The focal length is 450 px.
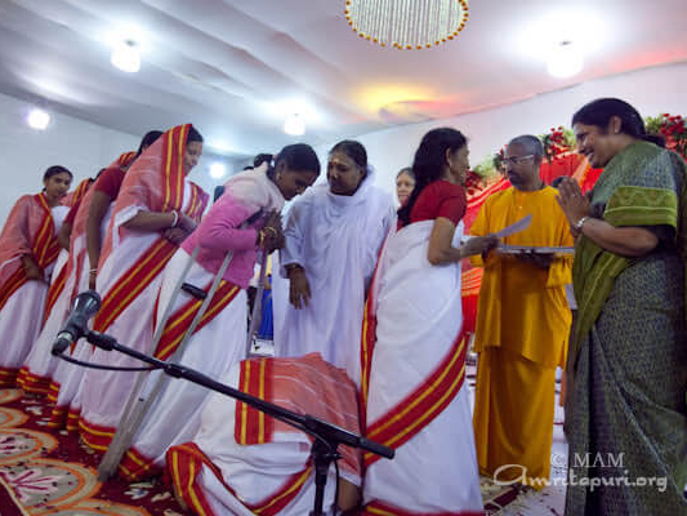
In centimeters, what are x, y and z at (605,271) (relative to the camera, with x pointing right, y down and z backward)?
(82, 4, -143)

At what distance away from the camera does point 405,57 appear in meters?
5.10

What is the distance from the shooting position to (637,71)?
5006 mm

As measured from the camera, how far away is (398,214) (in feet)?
6.13

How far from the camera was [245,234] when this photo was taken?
1926mm

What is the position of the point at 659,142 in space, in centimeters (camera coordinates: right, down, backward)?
(120, -44, -172)

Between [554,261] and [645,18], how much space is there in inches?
131

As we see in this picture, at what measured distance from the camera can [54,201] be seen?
3598 mm

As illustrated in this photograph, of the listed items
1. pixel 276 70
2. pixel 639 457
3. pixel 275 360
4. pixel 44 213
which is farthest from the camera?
pixel 276 70

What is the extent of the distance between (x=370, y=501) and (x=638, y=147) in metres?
1.44

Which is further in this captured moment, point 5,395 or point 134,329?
point 5,395

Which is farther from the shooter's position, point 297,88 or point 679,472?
point 297,88

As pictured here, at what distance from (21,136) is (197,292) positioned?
27.0ft

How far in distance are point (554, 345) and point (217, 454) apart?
5.22ft

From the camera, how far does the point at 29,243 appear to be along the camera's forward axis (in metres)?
3.33

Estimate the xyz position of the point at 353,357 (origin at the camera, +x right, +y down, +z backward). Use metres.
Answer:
(0.05, 0.47, -2.13)

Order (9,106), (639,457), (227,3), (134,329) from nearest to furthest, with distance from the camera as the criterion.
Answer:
(639,457) < (134,329) < (227,3) < (9,106)

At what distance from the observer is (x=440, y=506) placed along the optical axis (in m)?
1.44

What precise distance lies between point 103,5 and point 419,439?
17.1ft

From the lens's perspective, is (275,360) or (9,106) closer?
(275,360)

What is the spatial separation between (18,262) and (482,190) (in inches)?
193

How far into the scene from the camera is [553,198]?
92.8 inches

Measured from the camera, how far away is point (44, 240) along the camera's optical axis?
337 cm
